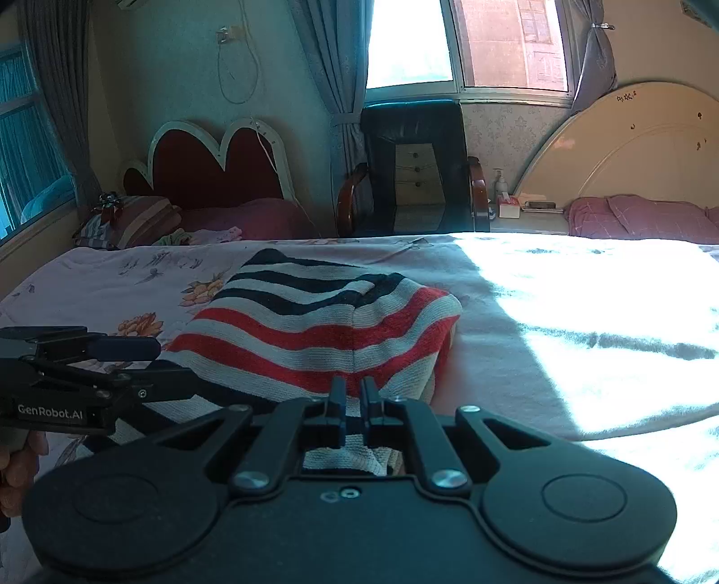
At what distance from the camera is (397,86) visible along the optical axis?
4.304ft

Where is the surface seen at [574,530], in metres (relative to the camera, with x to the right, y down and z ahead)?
(0.039, 0.039, 0.039)

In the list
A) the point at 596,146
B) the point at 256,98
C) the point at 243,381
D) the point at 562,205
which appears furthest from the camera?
the point at 256,98

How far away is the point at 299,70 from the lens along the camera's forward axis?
1326mm

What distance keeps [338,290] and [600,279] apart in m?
0.284

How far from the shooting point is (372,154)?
4.479 ft

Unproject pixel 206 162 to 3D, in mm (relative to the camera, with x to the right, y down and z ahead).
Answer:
(-840, -832, 1678)

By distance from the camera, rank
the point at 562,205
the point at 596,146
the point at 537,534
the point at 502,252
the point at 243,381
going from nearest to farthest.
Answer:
the point at 537,534
the point at 243,381
the point at 502,252
the point at 596,146
the point at 562,205

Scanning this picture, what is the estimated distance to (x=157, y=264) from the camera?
51.7 centimetres

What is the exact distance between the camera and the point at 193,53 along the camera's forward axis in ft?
4.355

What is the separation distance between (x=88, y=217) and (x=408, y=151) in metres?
1.869

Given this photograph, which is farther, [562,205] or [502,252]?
[562,205]

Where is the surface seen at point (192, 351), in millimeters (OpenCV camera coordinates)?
(-124, 34, 238)

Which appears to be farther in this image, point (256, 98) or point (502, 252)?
point (256, 98)

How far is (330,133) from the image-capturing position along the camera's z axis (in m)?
1.495

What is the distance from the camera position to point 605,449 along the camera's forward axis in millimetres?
158

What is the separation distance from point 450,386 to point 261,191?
1723mm

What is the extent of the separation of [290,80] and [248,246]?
135.8 cm

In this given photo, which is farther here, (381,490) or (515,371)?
(515,371)

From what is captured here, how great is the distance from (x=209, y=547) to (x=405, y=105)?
151.4cm

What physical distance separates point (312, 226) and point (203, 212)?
0.654m

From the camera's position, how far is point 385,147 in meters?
1.336

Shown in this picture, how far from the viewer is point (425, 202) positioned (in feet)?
4.582
